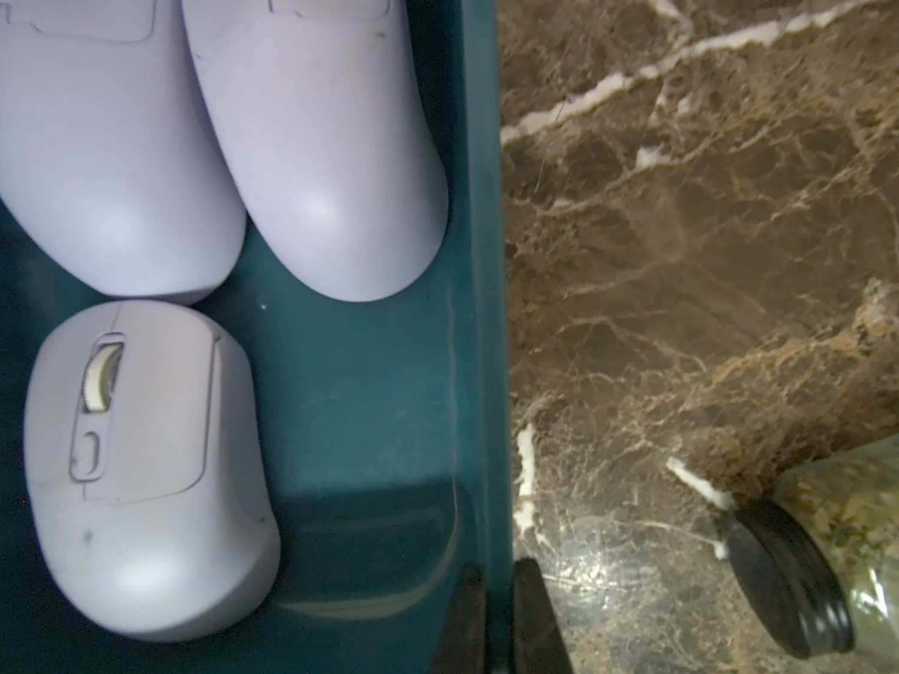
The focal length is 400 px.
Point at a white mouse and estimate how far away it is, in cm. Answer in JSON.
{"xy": [158, 534], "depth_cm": 11.2}
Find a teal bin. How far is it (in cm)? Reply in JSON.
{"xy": [380, 380], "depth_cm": 14.3}
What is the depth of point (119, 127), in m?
0.10
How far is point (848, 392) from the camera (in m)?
0.15
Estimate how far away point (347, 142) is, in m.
0.10
